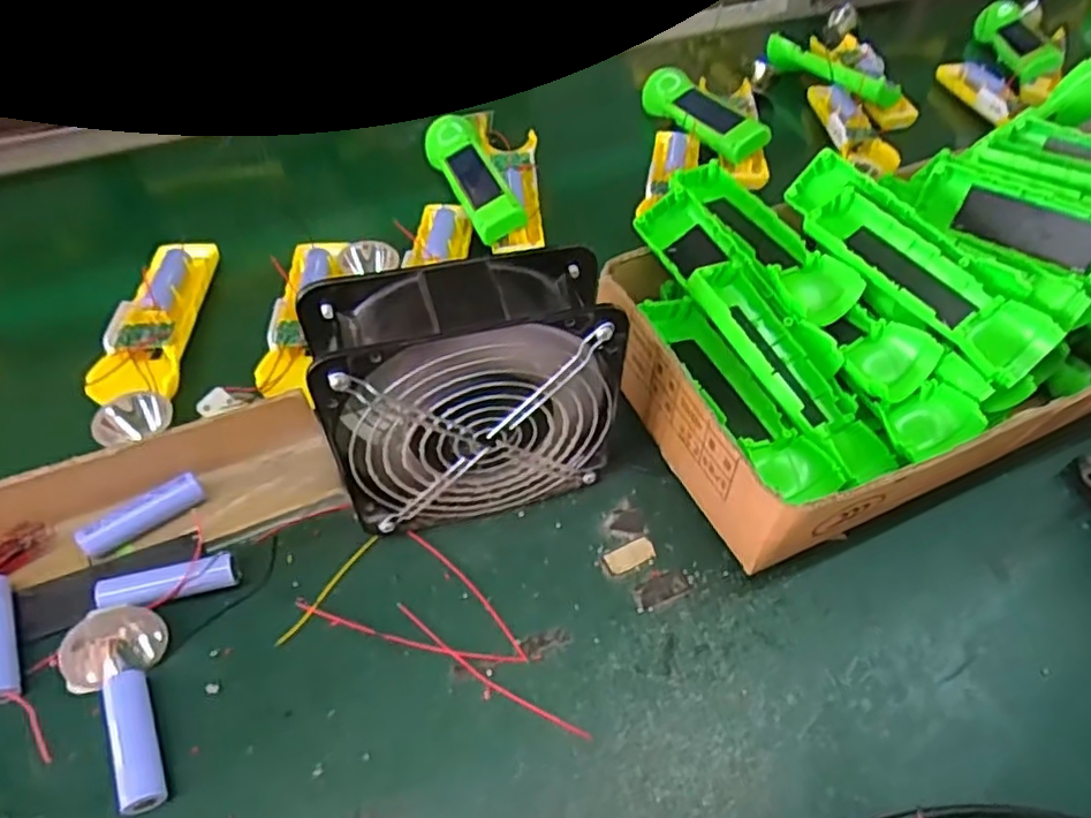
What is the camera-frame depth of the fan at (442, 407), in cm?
38.4
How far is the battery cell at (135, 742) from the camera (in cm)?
33.5
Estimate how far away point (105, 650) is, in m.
0.340
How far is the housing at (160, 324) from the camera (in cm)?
49.7
